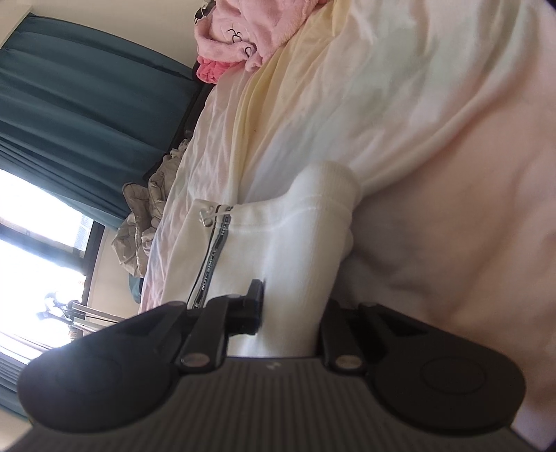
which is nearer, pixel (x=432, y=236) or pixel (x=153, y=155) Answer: pixel (x=432, y=236)
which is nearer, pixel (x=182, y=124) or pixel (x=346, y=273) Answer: pixel (x=346, y=273)
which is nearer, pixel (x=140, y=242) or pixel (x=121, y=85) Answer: pixel (x=140, y=242)
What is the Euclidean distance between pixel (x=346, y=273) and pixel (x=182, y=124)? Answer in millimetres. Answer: 1718 mm
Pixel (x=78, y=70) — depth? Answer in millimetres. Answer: 1169 mm
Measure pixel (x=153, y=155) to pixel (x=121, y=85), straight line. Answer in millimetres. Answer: 581 mm
